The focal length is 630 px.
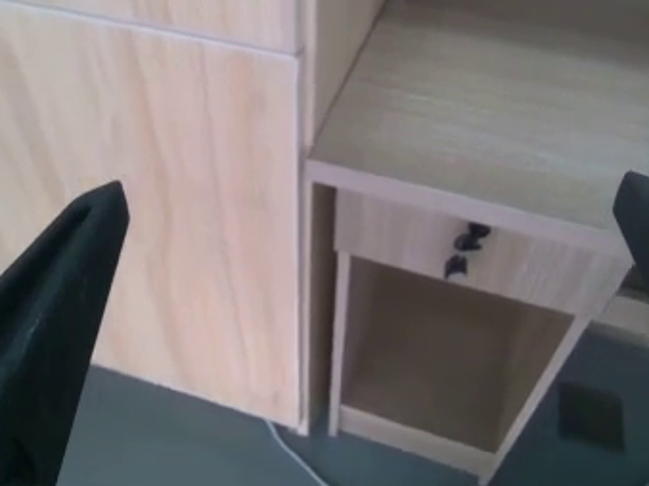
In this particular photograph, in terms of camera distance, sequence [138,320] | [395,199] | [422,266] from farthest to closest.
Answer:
[138,320] → [422,266] → [395,199]

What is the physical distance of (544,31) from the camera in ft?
2.29

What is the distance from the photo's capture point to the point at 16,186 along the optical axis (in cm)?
73.3

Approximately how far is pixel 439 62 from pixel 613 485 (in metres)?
0.78

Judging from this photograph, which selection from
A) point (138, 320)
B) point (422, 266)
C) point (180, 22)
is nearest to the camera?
point (180, 22)

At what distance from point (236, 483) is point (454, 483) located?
0.35m

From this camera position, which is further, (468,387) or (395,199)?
(468,387)

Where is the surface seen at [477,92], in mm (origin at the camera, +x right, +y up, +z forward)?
(153, 150, 632)

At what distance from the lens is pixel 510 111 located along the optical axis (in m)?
0.62

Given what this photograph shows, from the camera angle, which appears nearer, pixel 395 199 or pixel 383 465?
pixel 395 199

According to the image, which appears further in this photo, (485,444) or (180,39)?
(485,444)

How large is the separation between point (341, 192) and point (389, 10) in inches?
9.98

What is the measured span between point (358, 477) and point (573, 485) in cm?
34.7

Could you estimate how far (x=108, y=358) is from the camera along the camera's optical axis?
1.02m

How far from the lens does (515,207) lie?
542 millimetres

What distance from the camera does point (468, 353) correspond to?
104.8 centimetres

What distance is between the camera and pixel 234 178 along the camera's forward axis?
611mm

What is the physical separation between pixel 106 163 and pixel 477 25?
431 millimetres

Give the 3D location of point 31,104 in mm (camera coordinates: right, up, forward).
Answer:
(-291, 138, 616)

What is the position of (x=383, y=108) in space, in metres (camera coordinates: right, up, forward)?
(0.058, 0.131, 0.614)

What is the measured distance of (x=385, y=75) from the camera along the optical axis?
645mm

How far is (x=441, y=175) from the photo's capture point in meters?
0.56

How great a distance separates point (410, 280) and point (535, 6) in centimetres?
53.0
